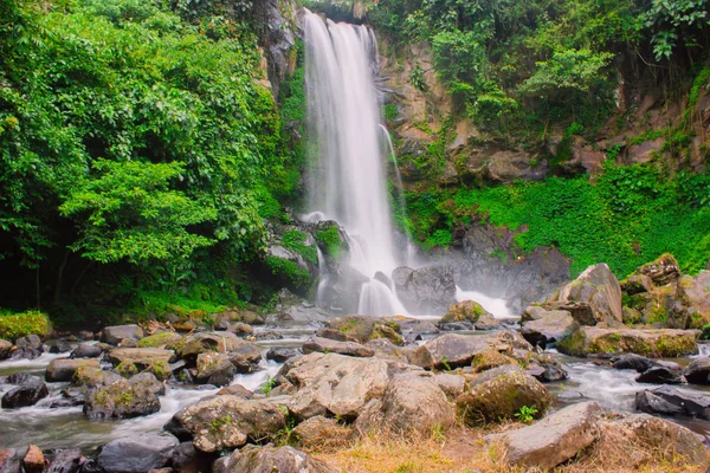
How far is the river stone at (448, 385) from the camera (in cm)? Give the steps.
Edge pixels: (434, 379), (465, 379)
Real span ~ 34.5 cm
Span in pixels = 465 - 434 = 31 px
Focal length ~ 510 px
Distance from the camera = focal length * real span / span in pixels = 510 * 34.5 / 31 = 567.6 cm
